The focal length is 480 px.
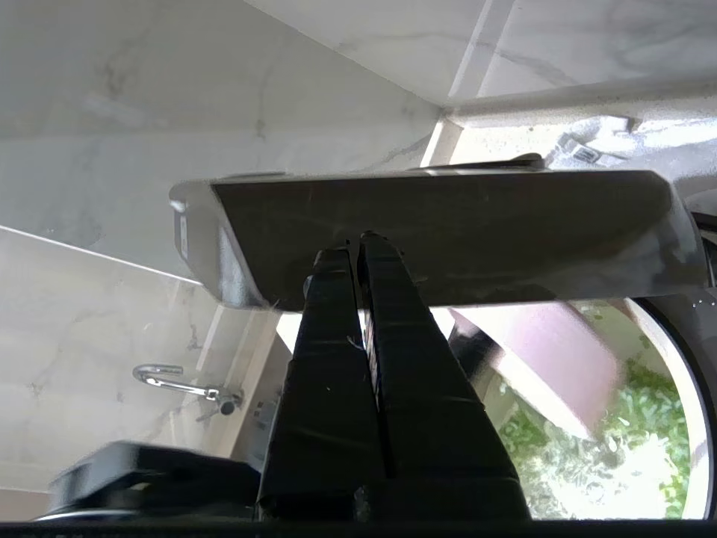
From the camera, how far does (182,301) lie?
1272 millimetres

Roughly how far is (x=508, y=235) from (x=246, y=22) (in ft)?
2.240

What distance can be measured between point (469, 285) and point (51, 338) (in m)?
1.263

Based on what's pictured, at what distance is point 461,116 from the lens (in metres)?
0.887

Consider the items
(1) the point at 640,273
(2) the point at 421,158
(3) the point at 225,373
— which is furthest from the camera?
(3) the point at 225,373

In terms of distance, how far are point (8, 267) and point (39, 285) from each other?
0.249ft

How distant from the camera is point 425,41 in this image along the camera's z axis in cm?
63.6

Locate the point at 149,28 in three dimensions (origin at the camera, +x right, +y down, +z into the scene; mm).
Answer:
(-294, -337, 650)

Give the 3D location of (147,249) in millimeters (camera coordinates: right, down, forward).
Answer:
(-316, -28, 695)

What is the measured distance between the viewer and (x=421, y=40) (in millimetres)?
640

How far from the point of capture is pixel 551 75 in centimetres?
59.5

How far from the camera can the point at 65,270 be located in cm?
111.5

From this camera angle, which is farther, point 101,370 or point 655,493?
point 101,370

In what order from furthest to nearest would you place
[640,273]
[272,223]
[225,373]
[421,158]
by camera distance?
[225,373] > [421,158] > [640,273] > [272,223]

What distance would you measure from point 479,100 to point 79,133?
60.4cm

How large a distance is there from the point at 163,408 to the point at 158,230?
31.78 inches

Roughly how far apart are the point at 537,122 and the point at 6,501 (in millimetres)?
1452

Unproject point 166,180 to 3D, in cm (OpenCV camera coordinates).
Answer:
(-28.7, -13.2, 69.7)

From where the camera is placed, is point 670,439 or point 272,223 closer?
point 272,223

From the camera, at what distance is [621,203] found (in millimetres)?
203

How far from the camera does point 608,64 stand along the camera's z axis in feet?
1.678

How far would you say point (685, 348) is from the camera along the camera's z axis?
0.296 metres

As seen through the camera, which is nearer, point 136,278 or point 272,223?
point 272,223
